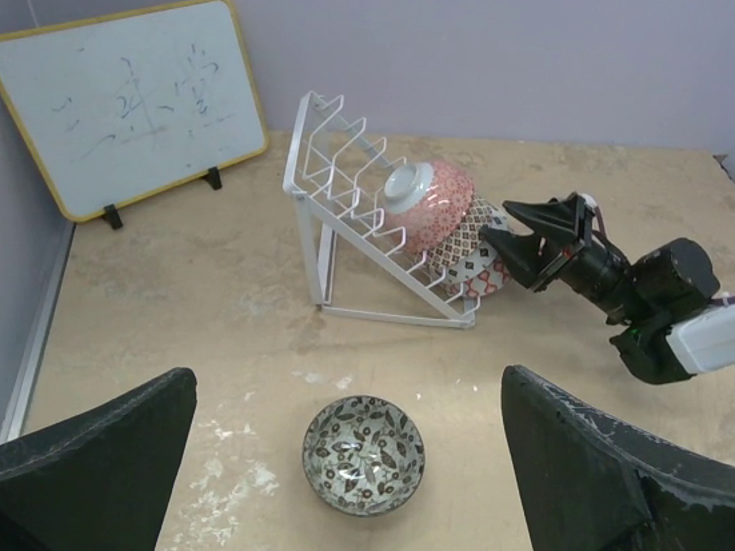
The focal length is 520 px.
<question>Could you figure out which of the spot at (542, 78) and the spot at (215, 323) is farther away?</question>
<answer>The spot at (542, 78)</answer>
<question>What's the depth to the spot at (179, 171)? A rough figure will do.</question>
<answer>712 millimeters</answer>
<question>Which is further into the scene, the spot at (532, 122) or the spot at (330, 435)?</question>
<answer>The spot at (532, 122)</answer>
